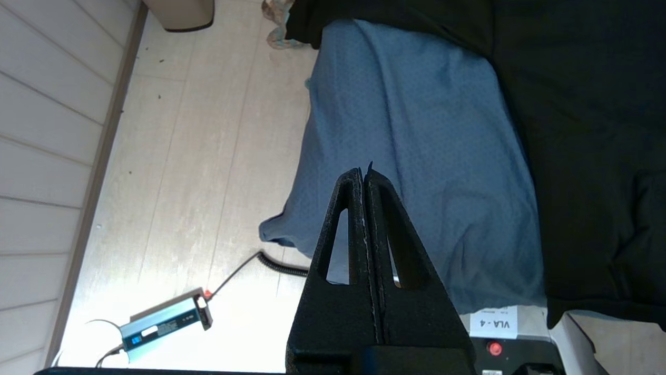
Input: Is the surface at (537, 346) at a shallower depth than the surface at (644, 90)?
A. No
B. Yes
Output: A
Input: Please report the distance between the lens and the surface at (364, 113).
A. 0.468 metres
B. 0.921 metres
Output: A
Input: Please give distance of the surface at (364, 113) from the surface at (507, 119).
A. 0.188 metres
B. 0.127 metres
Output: A
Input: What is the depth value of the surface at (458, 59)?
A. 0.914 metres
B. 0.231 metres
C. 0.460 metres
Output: C
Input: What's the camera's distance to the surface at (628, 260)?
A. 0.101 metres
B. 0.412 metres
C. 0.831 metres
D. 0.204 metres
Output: B
